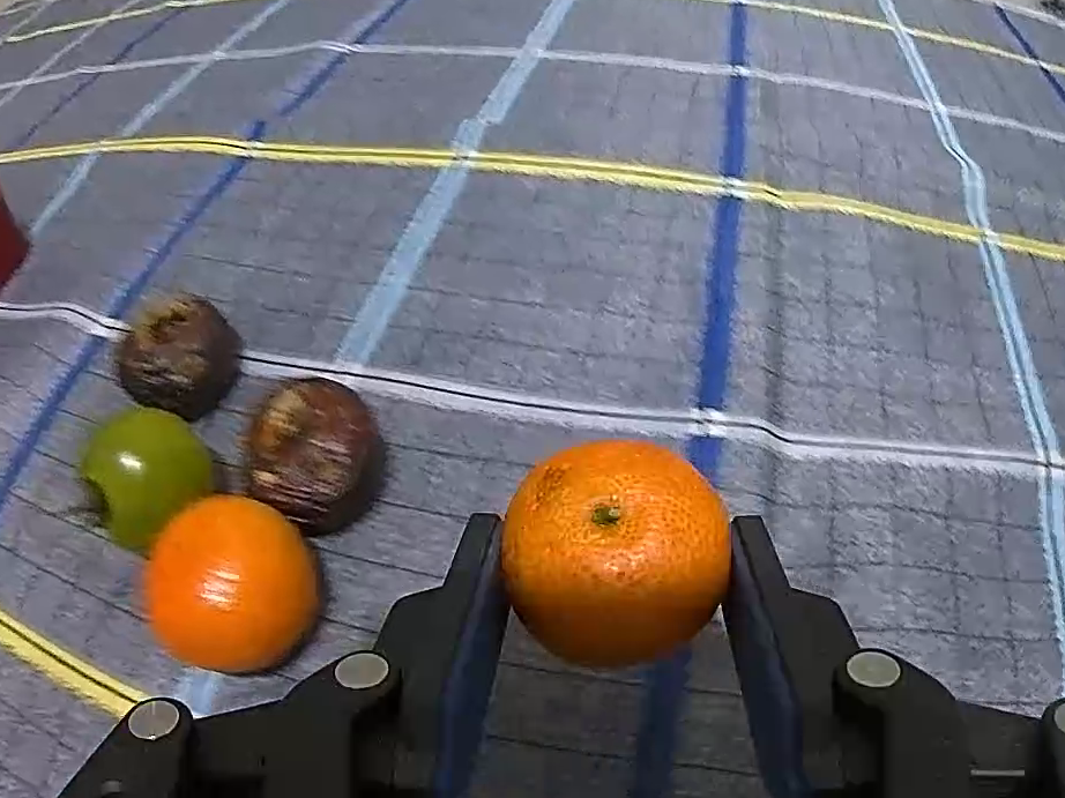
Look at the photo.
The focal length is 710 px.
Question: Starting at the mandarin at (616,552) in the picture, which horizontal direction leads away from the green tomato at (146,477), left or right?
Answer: right

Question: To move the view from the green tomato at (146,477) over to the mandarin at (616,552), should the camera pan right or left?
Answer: right

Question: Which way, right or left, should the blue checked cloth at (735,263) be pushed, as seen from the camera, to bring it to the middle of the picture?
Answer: left

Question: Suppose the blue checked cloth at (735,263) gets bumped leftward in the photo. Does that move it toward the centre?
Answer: yes

